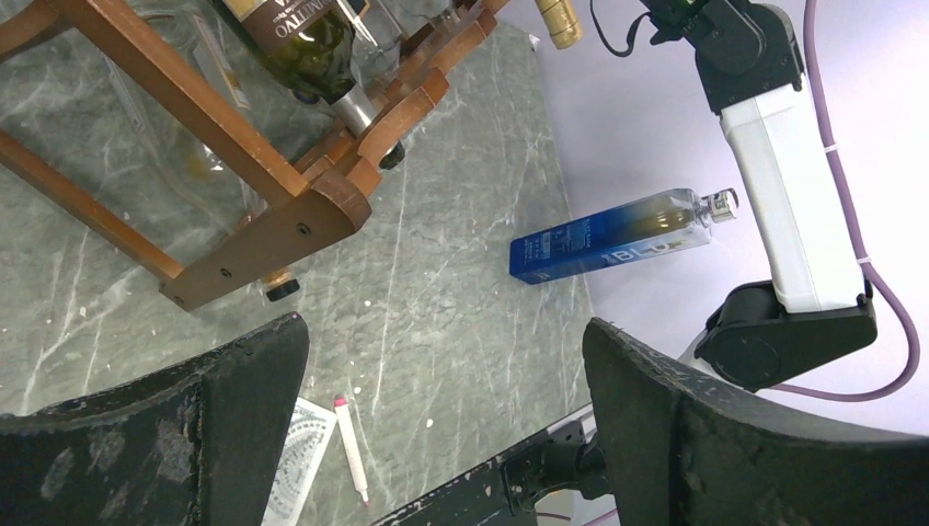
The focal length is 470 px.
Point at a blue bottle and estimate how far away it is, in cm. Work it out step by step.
Location: (615, 240)
Edge pixels: (510, 259), (738, 205)
Size in pixels = sqrt((738 - 510)^2 + (259 - 205)^2) = 234 px
Actual size: about 31.2 cm
Distance = focal length * actual size / size in pixels = 470 * 31.2 / 234 = 62.7 cm
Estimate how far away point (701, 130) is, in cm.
77.5
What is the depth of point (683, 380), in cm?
9.2
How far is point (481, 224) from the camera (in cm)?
69.7
